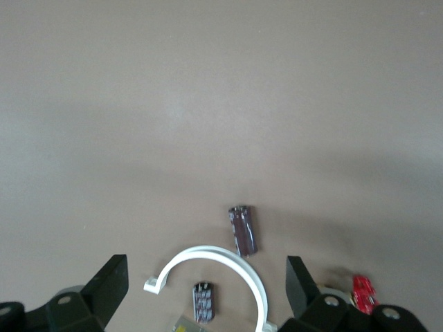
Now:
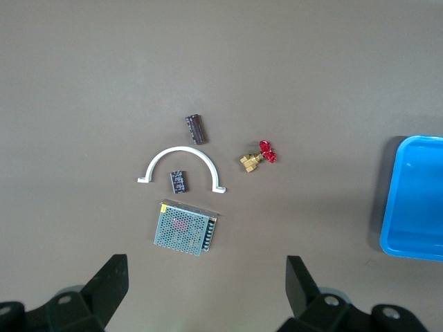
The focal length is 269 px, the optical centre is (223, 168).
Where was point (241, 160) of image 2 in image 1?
hidden
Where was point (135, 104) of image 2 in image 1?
[157, 170]
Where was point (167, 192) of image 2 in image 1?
[186, 306]
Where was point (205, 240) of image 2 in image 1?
out of view
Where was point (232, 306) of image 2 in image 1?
out of view
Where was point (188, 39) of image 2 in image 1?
[253, 81]
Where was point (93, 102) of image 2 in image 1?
[102, 158]
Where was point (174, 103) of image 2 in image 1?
[216, 180]
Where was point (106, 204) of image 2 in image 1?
hidden
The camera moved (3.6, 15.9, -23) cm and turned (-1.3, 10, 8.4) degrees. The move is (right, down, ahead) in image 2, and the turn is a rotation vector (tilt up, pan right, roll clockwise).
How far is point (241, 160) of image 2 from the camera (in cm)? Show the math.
Same point in image 1: hidden, so can't triangulate
Depth by eye ≈ 58.3 cm
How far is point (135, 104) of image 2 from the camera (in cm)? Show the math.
Same point in image 1: (157, 170)
Lens distortion: small
Without the rotation = (157, 170) rotated by (1.3, -10, -8.4) degrees = (105, 178)
Disparity in y = 178 − 104 = 74 px
Pixels from centre = 178 − 168 = 10 px
Depth = (focal length × move down − pixels from centre × move ahead) ÷ disparity = (269 × 15.9 − 10 × (-23)) ÷ 74 = (4277.1 − (-230)) ÷ 74 = 4507.1 ÷ 74 = 60.9 cm
